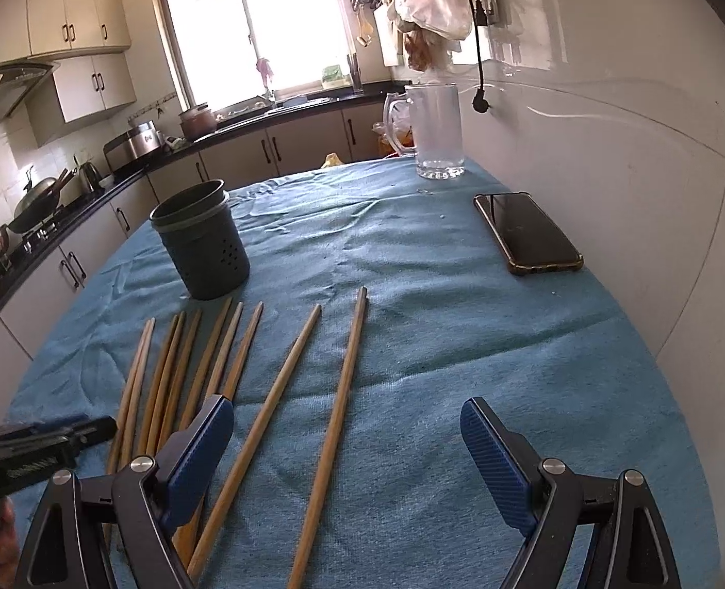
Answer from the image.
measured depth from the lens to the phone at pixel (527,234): 0.290 m
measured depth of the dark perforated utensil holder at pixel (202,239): 0.261 m
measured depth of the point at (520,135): 0.500 m
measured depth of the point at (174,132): 1.672 m
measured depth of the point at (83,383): 0.223 m
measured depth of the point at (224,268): 0.289 m
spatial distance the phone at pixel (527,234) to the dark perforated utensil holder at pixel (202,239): 0.317 m
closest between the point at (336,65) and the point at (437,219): the point at (437,219)
